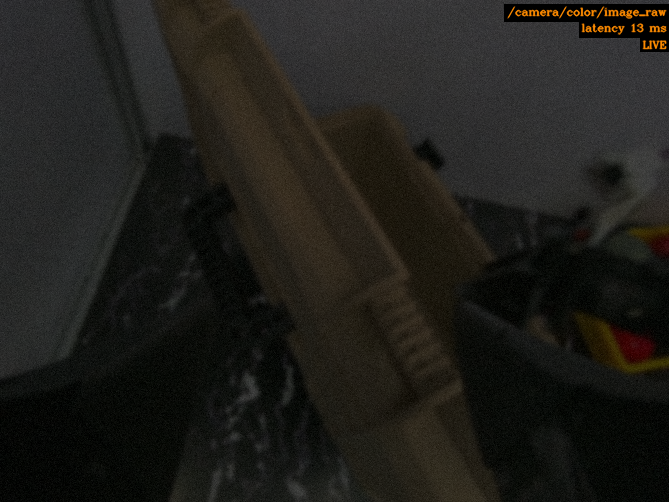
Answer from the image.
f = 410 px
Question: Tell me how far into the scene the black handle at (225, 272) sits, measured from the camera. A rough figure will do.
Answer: 0.34 m

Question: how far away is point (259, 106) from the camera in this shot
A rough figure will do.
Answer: 0.26 m

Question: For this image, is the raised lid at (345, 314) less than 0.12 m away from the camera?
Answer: no

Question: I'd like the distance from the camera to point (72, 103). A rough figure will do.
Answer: 0.51 m

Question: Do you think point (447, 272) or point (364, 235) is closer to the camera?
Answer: point (364, 235)

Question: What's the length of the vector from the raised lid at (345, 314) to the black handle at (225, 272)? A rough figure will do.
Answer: 0.17 m

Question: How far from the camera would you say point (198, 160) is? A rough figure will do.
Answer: 0.71 m

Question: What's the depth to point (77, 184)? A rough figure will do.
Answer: 0.55 m

